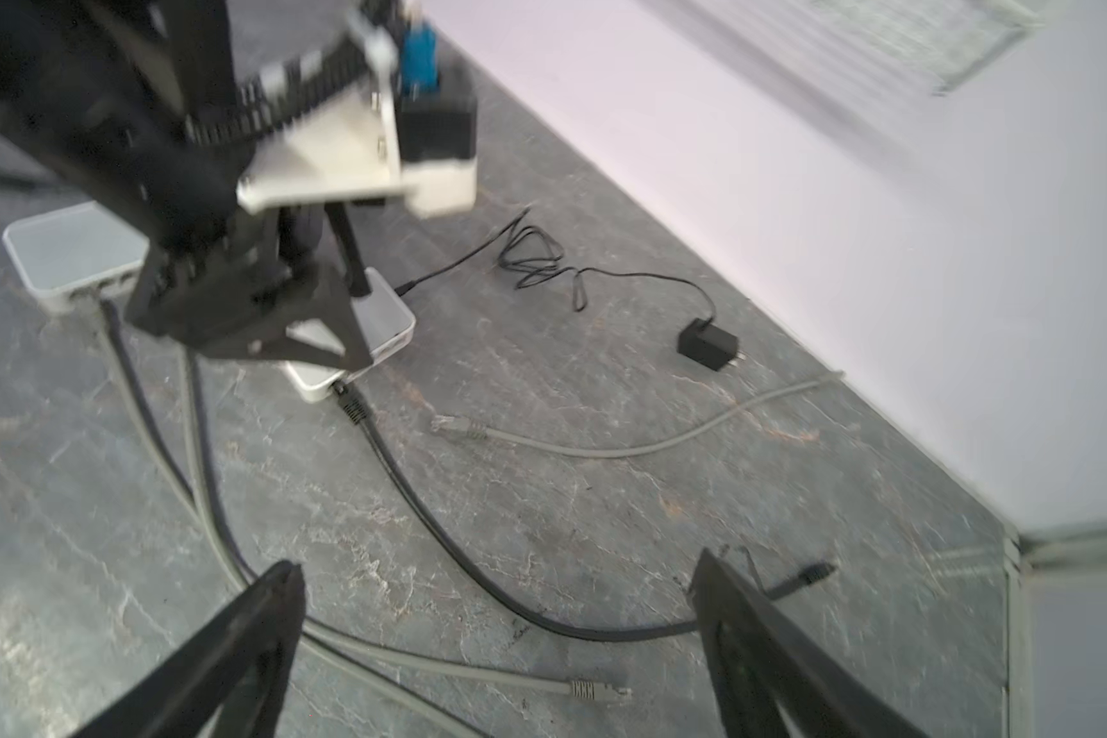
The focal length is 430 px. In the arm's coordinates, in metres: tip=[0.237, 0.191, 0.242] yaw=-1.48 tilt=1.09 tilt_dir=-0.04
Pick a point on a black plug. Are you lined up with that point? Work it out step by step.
Black plug: at (707, 343)
Spot straight below the gripper: (403, 633)
Offset right in the picture ≈ 0.276 m
Offset up in the picture ≈ 0.234 m
Picture right, in the arm's axes = (cos(yaw), sin(yaw)) = (cos(-1.48), sin(-1.48)) = (0.091, -0.996)
Picture up, in the arm's axes = (-sin(yaw), cos(yaw)) = (0.996, 0.091)
Move = offset right · picture right + offset up · picture up = 0.276 · (0.091, -0.996) + 0.234 · (0.996, 0.091) = (0.258, -0.254) m
Goal = tip + move = (0.237, 0.191) + (0.258, -0.254) = (0.495, -0.063) m
Length of the move = √(0.258² + (-0.254)²) = 0.362 m
Lined up (within 0.02 m)? 0.362 ≥ 0.02, so no
